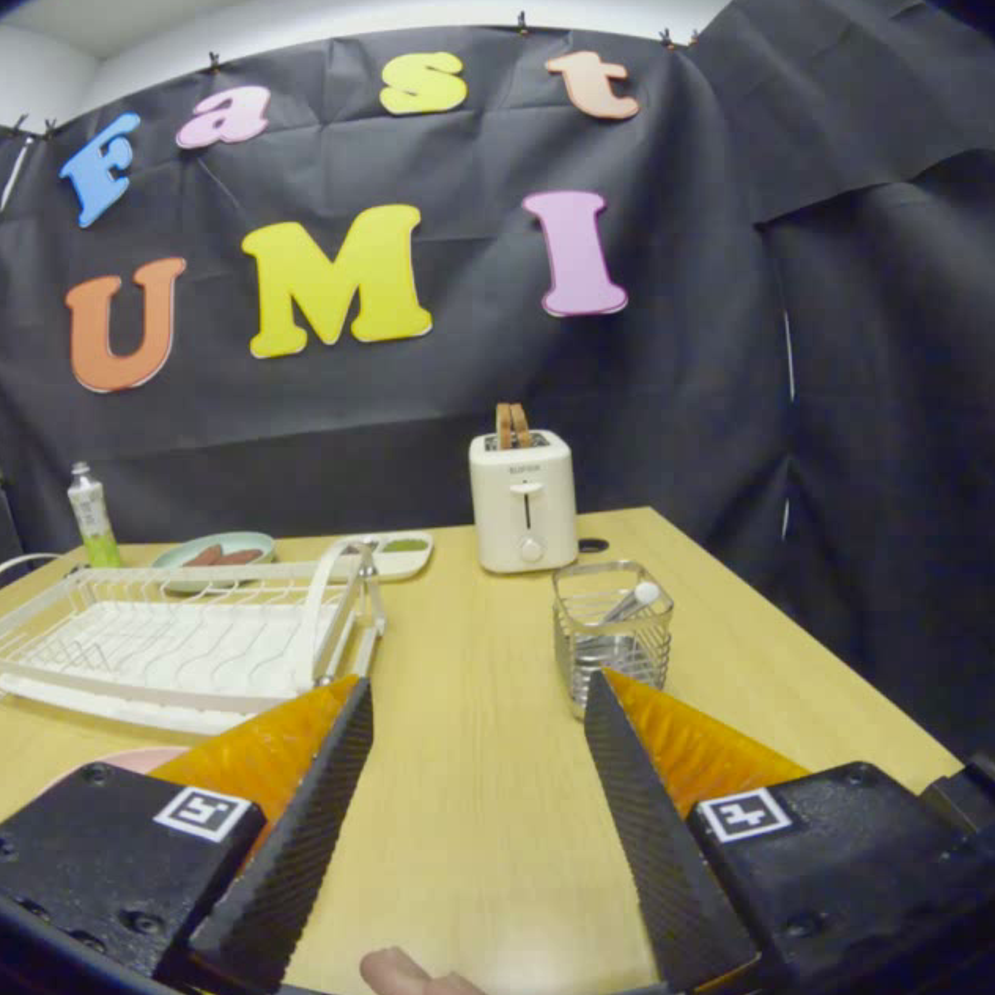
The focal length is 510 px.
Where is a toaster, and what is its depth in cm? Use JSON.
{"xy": [521, 499], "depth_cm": 57.6}
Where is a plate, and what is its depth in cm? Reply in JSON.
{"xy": [134, 759], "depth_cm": 23.5}
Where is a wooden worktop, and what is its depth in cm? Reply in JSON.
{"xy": [473, 817], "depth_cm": 23.1}
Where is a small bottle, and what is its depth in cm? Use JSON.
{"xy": [93, 517], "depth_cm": 59.5}
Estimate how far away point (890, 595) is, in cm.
65.4
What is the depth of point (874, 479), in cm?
69.6
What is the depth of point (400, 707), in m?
0.351
